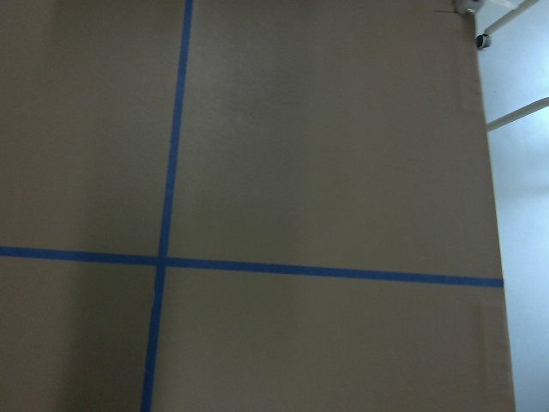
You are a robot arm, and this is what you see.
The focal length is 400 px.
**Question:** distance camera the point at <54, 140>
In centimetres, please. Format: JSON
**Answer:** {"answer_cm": 45.9}

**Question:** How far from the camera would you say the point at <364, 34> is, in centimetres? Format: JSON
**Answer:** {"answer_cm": 55.0}

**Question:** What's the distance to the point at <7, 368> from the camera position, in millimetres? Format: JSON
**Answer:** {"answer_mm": 395}

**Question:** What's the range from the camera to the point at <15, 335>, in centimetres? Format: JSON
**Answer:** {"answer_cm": 40.4}

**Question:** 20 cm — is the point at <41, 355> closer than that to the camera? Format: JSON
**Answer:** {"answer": false}

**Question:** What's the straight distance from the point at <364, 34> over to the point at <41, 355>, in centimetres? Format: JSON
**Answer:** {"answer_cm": 55.3}

